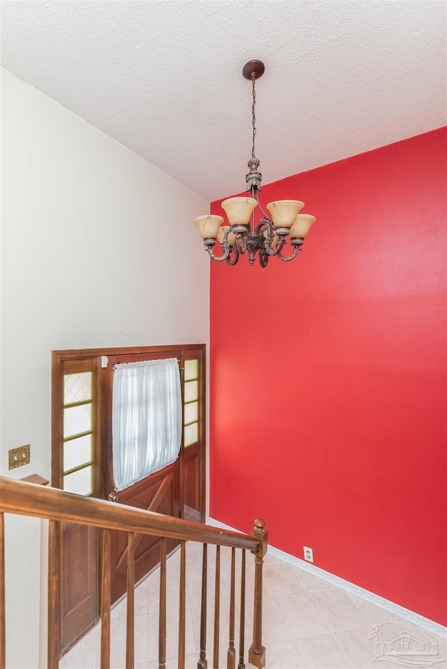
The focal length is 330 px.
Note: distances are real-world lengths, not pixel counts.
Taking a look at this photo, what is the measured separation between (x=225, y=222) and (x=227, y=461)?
2.58 metres

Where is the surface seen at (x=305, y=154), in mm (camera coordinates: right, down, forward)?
(675, -1482, 2684)

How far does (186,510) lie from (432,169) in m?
3.67

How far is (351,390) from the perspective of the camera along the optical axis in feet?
8.91

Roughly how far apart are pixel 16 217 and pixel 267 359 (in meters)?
2.30

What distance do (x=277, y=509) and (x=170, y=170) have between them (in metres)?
3.34

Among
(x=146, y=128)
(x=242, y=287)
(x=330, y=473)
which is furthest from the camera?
(x=242, y=287)

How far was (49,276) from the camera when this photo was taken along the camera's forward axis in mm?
2068

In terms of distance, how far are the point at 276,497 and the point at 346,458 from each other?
0.85 m

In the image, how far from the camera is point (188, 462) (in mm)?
3381

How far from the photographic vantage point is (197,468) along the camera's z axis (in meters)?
3.54

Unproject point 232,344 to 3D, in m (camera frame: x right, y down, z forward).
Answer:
(0.09, 0.11, 3.48)

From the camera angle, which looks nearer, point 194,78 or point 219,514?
point 194,78

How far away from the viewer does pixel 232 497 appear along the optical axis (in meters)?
3.46

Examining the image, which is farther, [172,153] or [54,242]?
[172,153]

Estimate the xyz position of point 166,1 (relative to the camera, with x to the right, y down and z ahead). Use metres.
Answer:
(-0.25, -1.48, 1.44)

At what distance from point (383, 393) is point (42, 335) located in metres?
2.48

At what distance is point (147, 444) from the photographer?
2.76 m

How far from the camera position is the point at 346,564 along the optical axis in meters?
2.73

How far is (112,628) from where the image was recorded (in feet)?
7.75

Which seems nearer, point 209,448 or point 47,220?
point 47,220

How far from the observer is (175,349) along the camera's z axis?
3.15 m

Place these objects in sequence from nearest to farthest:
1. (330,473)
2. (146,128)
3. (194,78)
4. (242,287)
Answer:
(194,78), (146,128), (330,473), (242,287)
